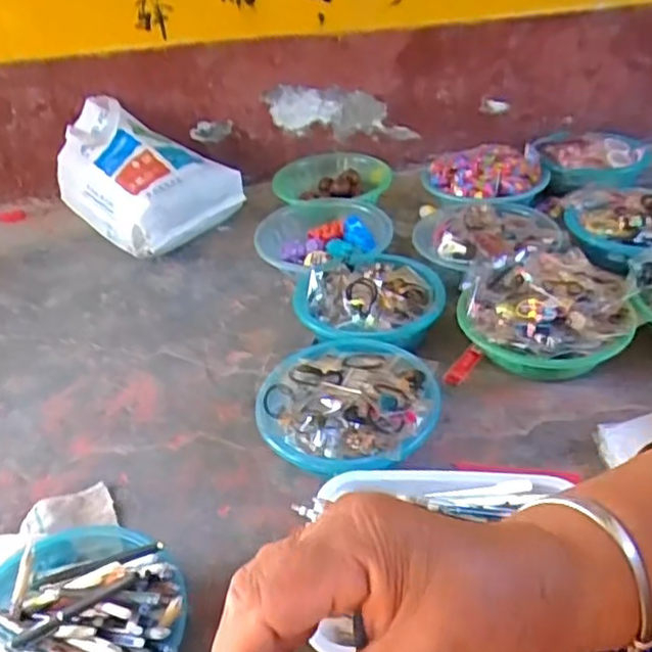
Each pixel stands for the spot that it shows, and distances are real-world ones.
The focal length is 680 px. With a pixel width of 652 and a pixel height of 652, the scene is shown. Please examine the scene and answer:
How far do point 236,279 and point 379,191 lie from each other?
413 mm

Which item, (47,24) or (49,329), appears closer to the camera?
(49,329)

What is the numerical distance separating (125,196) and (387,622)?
1.26 metres

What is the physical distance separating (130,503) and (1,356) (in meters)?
0.43

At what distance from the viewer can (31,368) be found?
1091mm

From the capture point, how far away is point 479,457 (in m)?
0.86

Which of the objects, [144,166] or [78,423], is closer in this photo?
[78,423]

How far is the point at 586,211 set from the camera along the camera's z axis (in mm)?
1172

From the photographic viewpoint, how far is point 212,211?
1.39 metres

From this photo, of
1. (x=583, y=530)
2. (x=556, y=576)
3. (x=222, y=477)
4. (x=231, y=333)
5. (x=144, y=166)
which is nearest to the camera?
(x=556, y=576)

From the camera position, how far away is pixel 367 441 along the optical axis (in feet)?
2.58

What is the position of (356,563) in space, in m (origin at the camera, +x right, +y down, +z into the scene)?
(0.009, 0.070, 0.200)

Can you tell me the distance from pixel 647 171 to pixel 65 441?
1.26 metres

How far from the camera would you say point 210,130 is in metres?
1.56

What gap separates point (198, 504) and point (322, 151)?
971 mm

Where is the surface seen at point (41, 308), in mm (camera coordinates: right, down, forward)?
(-525, -33, 1254)

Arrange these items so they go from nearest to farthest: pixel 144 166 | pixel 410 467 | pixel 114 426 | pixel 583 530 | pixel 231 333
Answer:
1. pixel 583 530
2. pixel 410 467
3. pixel 114 426
4. pixel 231 333
5. pixel 144 166

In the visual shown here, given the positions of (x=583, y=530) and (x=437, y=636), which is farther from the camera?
(x=583, y=530)

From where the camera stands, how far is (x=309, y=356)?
3.102 feet

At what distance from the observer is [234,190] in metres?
1.42

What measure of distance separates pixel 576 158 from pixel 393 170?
42.4 centimetres

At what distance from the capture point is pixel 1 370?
1097 millimetres

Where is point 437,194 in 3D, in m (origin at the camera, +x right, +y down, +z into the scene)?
(0.222, -0.261, 1.348)
